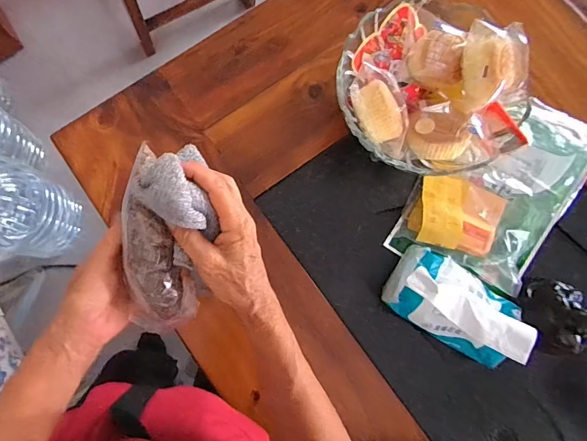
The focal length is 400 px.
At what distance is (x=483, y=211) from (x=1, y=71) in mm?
1476

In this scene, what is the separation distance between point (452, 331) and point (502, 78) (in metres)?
0.31

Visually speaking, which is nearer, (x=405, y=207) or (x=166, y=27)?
(x=405, y=207)

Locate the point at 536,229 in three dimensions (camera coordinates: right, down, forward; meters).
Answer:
(0.323, 0.011, 0.600)

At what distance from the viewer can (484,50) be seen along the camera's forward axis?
0.48 m

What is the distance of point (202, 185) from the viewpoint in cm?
33.0

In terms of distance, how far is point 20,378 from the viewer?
0.32 m

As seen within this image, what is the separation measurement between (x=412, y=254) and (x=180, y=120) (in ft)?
1.23

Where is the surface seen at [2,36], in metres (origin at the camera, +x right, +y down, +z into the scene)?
(-0.932, -0.591, 1.155)

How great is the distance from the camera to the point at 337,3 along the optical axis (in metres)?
0.63

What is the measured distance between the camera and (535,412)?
583 mm

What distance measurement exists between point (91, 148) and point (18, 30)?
1151mm

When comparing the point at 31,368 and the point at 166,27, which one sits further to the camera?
the point at 166,27

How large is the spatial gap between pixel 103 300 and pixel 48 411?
0.10 m

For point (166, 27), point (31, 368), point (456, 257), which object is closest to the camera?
point (31, 368)

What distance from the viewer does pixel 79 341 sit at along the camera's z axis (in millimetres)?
338

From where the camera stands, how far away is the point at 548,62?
2.265ft

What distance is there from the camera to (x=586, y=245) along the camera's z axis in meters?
0.69

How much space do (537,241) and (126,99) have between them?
60.8cm

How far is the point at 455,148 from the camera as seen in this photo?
0.51 metres

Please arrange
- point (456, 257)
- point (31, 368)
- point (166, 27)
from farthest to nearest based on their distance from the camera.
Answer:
point (166, 27) → point (456, 257) → point (31, 368)

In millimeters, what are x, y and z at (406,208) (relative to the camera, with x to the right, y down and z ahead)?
(152, -18, 589)
